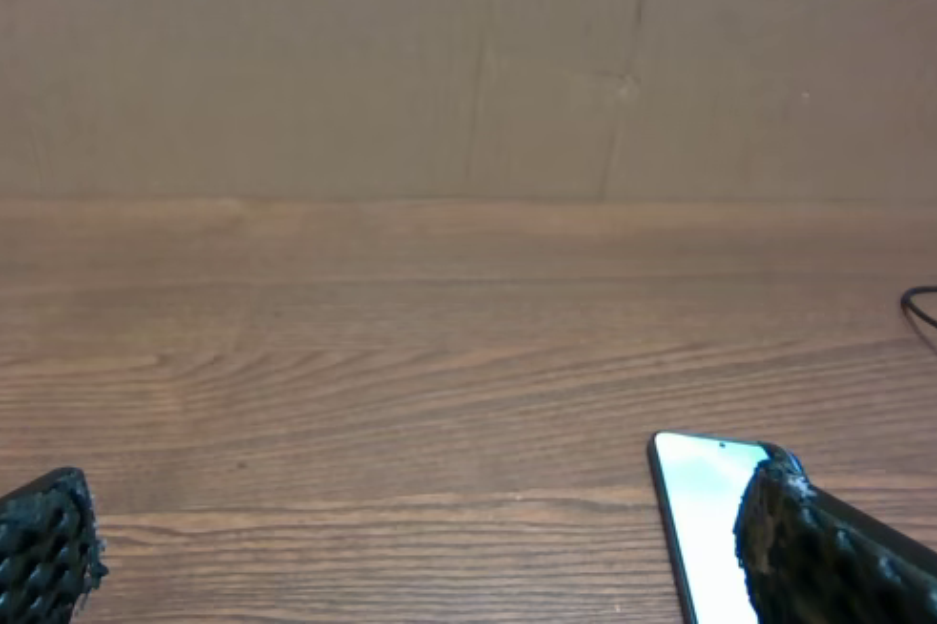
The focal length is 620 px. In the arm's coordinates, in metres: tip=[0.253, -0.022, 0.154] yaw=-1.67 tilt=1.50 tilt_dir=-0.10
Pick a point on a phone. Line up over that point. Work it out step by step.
Phone: pixel (705, 464)
Spot straight below the gripper: below the picture
Offset right in the picture ≈ 0.172 m
Offset up in the picture ≈ 0.166 m
Picture right, in the arm's axes = (cos(yaw), sin(yaw)) = (cos(-1.67), sin(-1.67)) = (-0.099, -0.995)
Picture up, in the arm's axes = (-sin(yaw), cos(yaw)) = (0.995, -0.099)
Move = offset right * picture right + offset up * picture up = 0.172 * (-0.099, -0.995) + 0.166 * (0.995, -0.099) = (0.148, -0.188) m
New position = tip + move = (0.253, -0.022) + (0.148, -0.188) = (0.401, -0.210) m
Distance to move = sqrt(0.148^2 + (-0.188)^2) = 0.239 m
Lined up before moving (within 0.02 m)? 0.239 >= 0.02, so no
